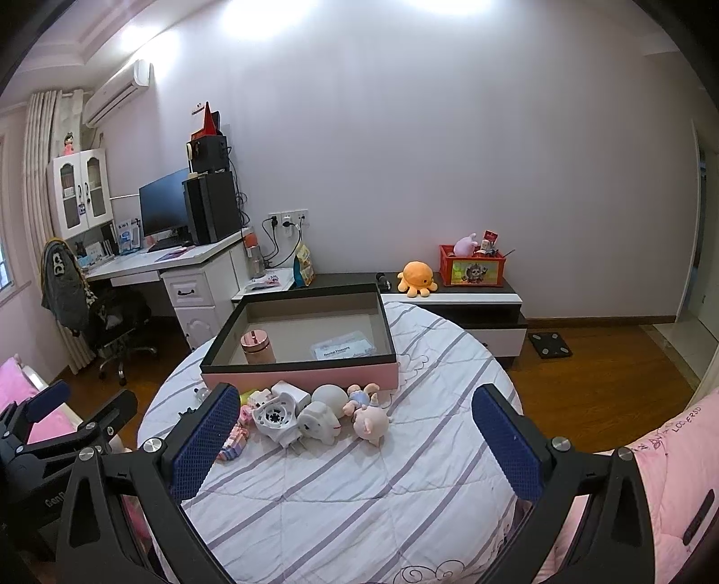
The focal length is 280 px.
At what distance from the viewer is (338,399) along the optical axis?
31.5 centimetres

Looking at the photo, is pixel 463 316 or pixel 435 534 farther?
pixel 463 316

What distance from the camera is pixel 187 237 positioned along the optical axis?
4.792 feet

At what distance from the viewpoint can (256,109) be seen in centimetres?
122.5

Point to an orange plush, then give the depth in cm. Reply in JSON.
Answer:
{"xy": [416, 279], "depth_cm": 128.8}

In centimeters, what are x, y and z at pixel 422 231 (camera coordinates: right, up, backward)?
(37.6, 42.6, -146.7)

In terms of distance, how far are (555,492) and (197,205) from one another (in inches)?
60.66

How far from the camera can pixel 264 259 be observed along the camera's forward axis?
1645mm

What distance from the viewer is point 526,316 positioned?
159.5cm

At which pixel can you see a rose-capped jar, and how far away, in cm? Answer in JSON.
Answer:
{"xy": [257, 346], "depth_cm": 39.6}

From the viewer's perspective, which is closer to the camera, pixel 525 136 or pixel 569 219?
pixel 525 136

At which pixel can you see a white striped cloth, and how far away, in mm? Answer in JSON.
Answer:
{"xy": [360, 494], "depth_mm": 234}

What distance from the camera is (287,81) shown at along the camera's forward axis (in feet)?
3.735

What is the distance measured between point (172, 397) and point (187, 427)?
38.8cm

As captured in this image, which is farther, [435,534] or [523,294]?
[523,294]

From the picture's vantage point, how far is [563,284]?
1457 millimetres

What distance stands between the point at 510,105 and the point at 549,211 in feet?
2.190

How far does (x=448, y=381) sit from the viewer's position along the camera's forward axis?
0.369m

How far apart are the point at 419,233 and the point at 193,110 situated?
58.50 inches

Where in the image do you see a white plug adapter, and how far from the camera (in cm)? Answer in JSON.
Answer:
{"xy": [275, 416], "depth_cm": 31.4}

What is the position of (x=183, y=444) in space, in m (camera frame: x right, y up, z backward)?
(-0.052, -0.041, -0.065)
